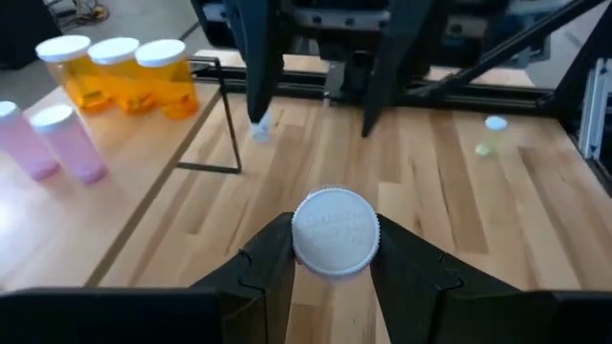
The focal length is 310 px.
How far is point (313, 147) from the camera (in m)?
0.508
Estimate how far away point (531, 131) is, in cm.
52.8
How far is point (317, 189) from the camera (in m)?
0.442
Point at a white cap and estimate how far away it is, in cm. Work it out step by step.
Pixel: (335, 232)
Opposite edges: (335, 187), (335, 278)
Size in the image = 278 − 187 = 91 px
Physical size ≈ 2.8 cm
Depth = focal length × physical size ÷ size in the image = 310 × 2.8 ÷ 91 = 9.5 cm
